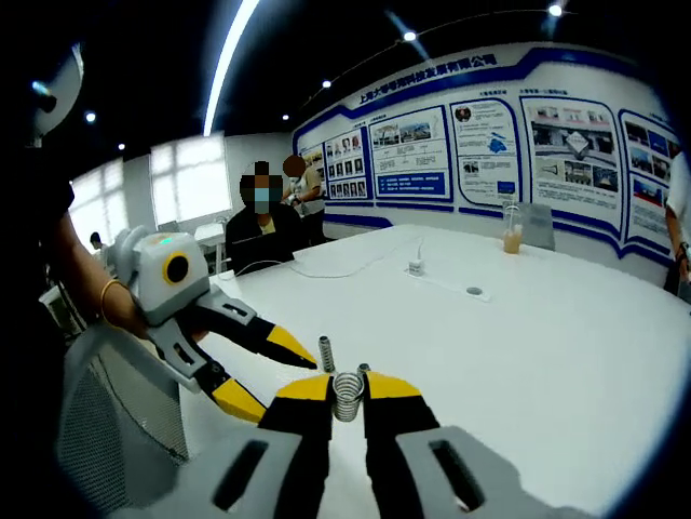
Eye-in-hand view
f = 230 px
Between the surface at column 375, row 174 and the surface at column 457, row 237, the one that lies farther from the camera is the surface at column 375, row 174.
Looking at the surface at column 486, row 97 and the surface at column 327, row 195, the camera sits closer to the surface at column 486, row 97.
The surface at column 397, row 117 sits 2.26 meters from the camera.
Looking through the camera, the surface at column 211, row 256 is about 2.18 meters away.
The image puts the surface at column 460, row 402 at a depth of 0.21 meters.
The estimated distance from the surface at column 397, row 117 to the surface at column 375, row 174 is 0.87 meters.
